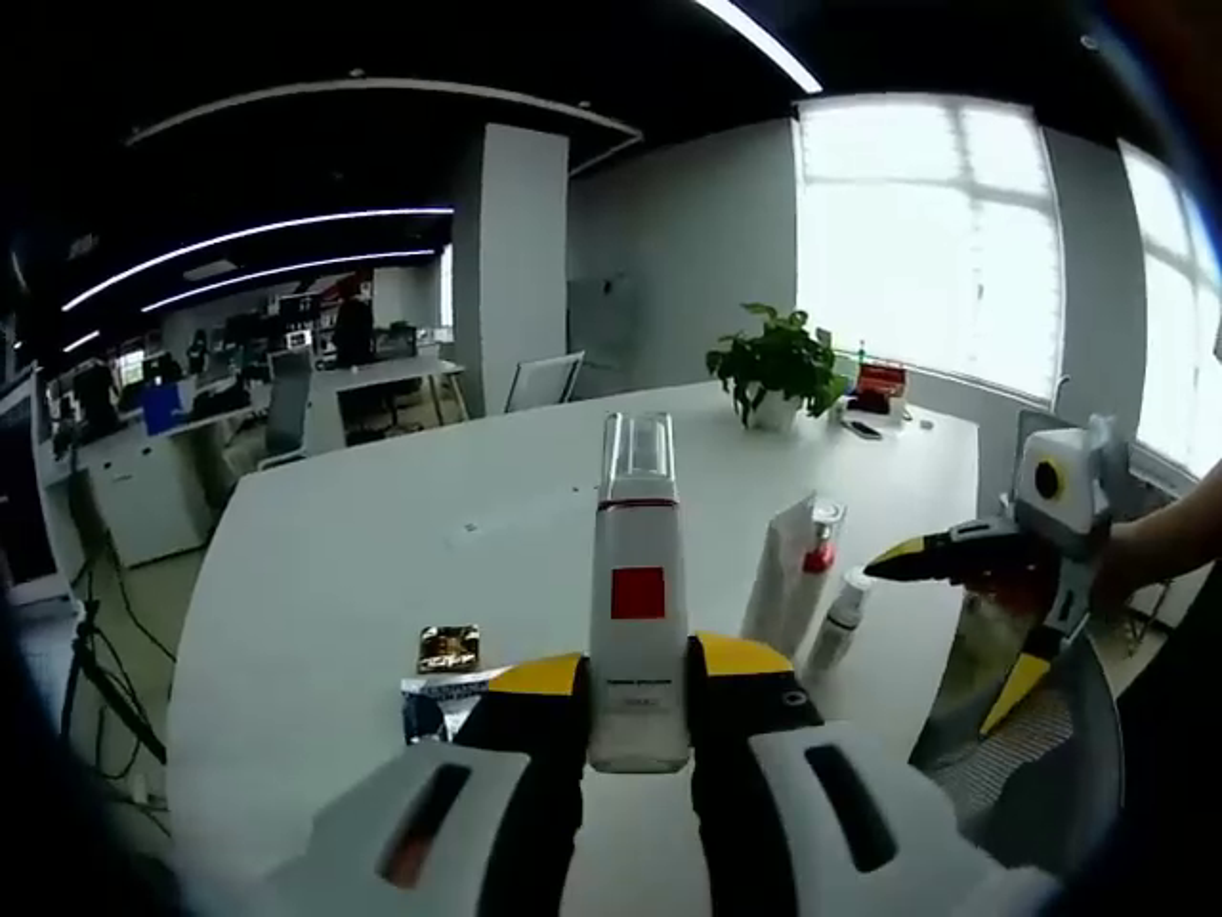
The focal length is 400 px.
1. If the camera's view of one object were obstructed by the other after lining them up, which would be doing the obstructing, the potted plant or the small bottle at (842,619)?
the small bottle
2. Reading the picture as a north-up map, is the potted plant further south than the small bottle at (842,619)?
no
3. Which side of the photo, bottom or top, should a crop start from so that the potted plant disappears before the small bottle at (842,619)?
top
